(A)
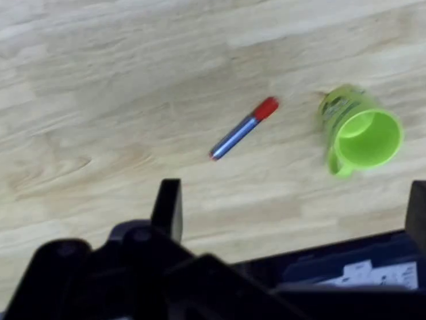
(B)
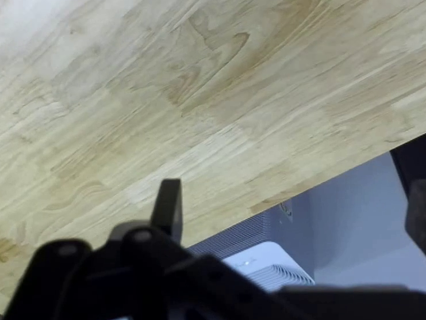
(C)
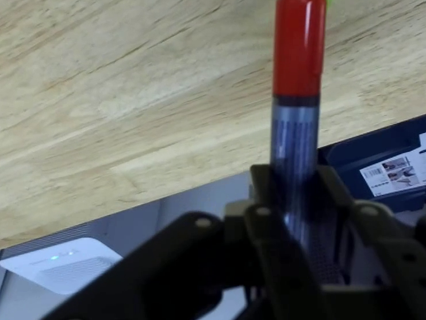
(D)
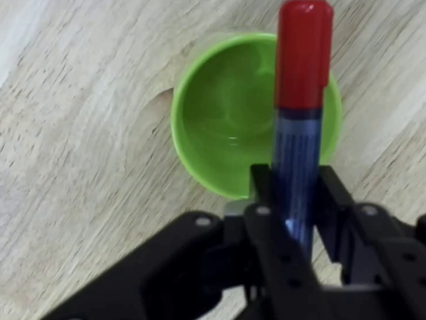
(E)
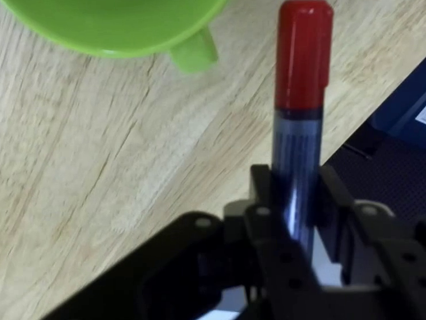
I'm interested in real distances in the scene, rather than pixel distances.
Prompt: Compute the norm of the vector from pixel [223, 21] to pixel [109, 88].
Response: about 8.5 cm

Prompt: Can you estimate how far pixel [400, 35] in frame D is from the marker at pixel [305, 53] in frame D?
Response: about 18.7 cm

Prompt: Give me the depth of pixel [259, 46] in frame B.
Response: about 52.0 cm

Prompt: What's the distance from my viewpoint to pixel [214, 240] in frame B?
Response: about 114.9 cm

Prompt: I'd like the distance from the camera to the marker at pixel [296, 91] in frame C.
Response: about 14.9 cm

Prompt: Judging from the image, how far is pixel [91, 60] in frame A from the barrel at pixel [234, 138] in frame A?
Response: about 22.7 cm

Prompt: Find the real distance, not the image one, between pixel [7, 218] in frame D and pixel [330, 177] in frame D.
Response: about 26.2 cm

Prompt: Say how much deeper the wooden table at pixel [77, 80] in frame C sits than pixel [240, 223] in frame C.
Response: about 23.3 cm

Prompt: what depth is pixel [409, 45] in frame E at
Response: about 30.0 cm

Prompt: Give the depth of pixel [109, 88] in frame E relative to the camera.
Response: about 27.4 cm

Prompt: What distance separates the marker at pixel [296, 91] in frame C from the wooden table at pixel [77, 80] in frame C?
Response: about 26.3 cm

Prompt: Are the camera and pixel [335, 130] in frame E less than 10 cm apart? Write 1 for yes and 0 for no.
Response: 0

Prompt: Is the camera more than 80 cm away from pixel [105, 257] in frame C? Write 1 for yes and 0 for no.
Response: 1

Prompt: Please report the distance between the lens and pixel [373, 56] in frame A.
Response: about 57.4 cm

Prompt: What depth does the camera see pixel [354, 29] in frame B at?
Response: about 49.5 cm

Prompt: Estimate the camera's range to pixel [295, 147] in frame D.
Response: about 15.1 cm

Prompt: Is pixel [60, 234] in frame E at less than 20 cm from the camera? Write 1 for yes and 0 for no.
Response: 0

